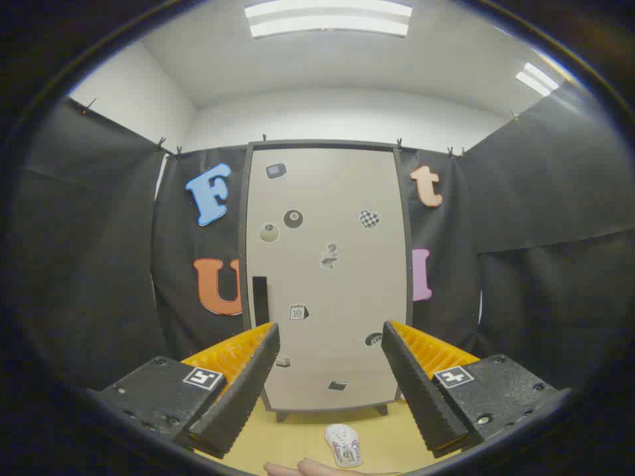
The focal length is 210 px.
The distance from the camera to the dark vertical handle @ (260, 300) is 17 inches.
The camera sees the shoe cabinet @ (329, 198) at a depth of 19 inches.
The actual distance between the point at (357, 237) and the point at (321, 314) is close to 8 inches.
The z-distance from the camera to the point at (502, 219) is 31 inches.
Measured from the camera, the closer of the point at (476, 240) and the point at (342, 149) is the point at (342, 149).
